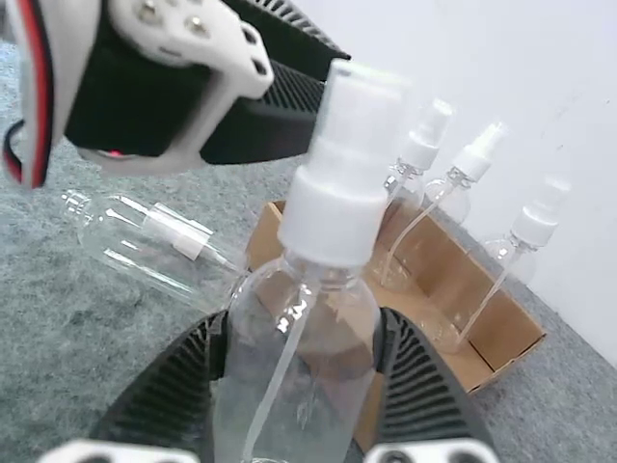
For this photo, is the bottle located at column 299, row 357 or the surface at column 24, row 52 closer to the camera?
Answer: the surface at column 24, row 52
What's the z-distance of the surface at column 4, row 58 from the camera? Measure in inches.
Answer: roughly 14.7in
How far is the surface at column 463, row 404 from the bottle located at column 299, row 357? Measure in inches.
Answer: roughly 1.6in
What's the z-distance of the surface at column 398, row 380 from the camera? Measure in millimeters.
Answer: roughly 99mm
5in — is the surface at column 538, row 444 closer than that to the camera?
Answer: no
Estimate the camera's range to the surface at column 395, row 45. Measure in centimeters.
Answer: roughly 54.0cm
